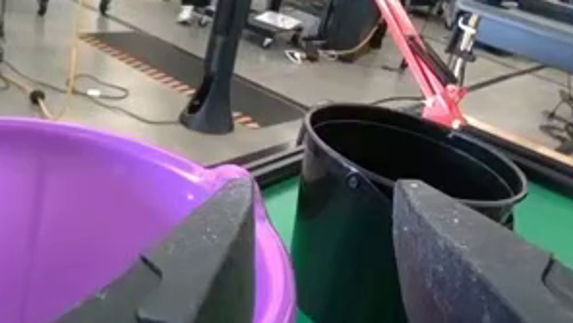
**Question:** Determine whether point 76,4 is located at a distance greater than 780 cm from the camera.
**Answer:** no

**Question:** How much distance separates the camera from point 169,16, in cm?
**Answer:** 459.2

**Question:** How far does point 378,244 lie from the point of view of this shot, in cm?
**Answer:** 35.7

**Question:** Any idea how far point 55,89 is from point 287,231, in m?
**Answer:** 2.617

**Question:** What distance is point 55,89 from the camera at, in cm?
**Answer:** 286.3

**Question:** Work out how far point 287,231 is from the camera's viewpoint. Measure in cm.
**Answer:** 50.8

